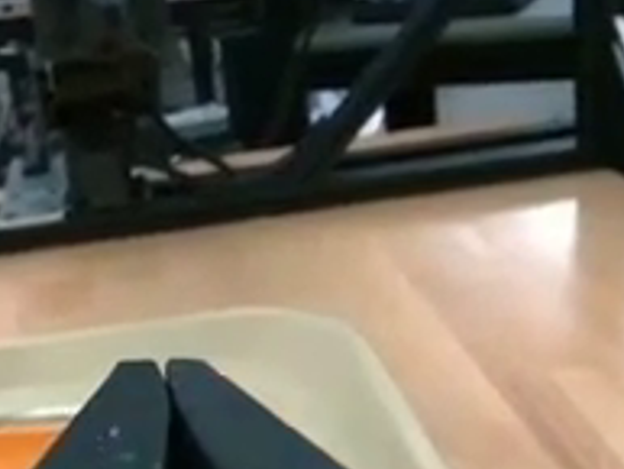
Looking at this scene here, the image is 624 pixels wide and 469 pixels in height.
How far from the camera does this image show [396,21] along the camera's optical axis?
1133mm

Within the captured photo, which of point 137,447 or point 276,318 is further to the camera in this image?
point 276,318

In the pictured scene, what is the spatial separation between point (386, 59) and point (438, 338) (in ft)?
0.964

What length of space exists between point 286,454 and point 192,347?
48.5cm

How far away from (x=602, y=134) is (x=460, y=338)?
0.308 meters

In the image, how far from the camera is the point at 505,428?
0.482m

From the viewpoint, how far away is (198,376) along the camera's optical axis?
0.103 metres

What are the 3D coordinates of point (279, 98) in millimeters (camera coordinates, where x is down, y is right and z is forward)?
(-142, -38, 1120)

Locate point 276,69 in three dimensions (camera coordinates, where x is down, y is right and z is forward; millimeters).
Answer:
(-172, -41, 1118)

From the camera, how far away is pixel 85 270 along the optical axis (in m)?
0.720

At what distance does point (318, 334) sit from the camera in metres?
0.540

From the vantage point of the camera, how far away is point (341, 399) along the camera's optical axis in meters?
0.496

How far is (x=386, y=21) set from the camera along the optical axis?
113.4 centimetres

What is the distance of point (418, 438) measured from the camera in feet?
1.404

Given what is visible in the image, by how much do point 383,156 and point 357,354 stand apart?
386mm

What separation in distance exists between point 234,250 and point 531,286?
203 mm

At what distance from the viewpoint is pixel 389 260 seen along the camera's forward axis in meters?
0.688

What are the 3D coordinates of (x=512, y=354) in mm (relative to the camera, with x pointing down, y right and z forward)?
(59, 95, 551)

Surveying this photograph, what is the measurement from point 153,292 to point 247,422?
58.7 centimetres
